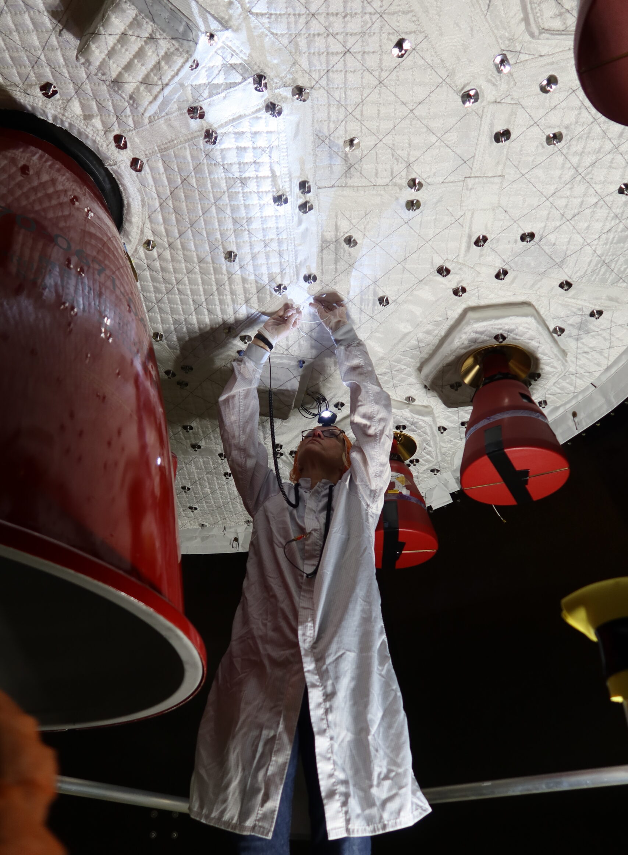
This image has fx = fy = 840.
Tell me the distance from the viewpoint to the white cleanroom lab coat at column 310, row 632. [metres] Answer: 2.182 metres
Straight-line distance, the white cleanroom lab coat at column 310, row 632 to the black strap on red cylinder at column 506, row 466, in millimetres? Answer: 850 millimetres
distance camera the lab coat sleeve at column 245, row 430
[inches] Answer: 105.2 inches
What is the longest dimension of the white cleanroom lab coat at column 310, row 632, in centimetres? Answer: 132.1 centimetres
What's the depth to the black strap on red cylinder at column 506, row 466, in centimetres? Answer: 260.9 centimetres
